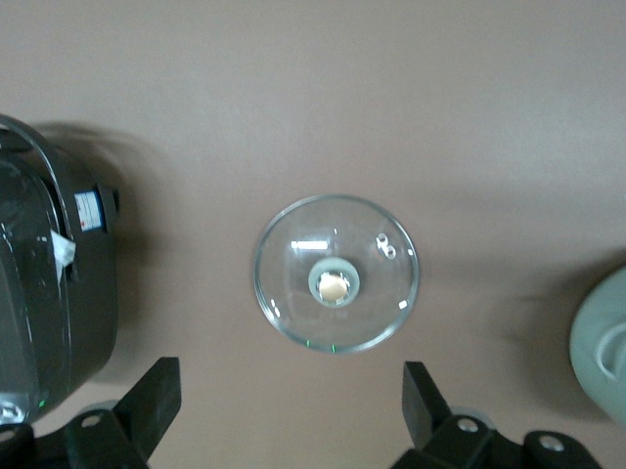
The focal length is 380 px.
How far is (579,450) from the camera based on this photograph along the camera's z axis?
9.4 cm

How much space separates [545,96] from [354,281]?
349 millimetres

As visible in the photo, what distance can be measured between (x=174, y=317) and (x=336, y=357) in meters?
0.26

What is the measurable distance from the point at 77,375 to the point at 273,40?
0.51 metres

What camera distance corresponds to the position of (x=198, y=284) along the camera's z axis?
57.9 cm

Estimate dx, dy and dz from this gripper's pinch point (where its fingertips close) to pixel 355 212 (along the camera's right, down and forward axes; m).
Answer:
(0.066, -0.099, 0.373)

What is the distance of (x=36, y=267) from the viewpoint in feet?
1.36

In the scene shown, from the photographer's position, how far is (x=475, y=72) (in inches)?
19.27

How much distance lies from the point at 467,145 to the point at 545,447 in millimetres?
473

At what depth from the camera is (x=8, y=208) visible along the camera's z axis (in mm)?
402

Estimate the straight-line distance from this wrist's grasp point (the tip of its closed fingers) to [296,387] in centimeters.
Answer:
46.9

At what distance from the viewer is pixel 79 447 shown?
0.302ft

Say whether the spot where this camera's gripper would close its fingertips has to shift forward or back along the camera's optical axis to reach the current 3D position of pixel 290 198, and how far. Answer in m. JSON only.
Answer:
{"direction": "forward", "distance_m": 0.378}

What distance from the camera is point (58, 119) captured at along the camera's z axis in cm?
54.7

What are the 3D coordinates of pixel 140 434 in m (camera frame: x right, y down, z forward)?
(-0.055, 0.061, 0.117)

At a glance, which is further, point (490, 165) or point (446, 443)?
point (490, 165)

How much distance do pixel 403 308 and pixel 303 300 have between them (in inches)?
5.83

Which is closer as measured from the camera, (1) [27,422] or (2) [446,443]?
(2) [446,443]

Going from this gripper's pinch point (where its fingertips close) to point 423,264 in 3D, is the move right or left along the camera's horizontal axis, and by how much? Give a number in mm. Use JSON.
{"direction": "right", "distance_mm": 164}

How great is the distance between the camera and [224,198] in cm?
55.0

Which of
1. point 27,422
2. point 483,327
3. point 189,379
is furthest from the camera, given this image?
point 189,379

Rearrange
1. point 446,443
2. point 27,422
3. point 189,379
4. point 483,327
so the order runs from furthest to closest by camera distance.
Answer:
point 189,379 > point 483,327 > point 27,422 > point 446,443

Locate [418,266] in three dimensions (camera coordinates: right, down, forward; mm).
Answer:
(147, 40, 544)

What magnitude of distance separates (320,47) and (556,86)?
0.31 meters

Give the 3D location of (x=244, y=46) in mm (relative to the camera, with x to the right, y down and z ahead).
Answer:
(-97, -259, 507)

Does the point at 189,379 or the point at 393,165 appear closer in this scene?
the point at 393,165

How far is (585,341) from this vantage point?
48.5cm
